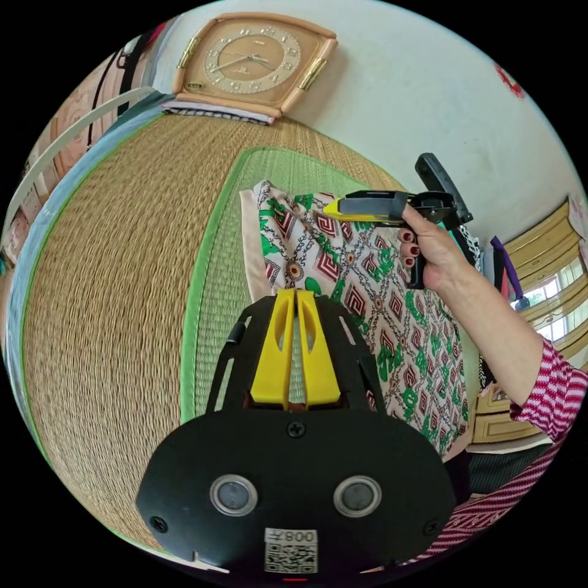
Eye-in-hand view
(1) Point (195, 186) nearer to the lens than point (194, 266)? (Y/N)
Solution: N
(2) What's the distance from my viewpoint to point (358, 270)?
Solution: 26.1 cm
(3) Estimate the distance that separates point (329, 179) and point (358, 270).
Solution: 23.3 cm
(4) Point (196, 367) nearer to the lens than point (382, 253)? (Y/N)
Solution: Y
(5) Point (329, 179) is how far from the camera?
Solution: 32.7 cm
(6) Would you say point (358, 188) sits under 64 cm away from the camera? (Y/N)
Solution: Y
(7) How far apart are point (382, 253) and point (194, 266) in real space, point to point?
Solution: 32.4 cm
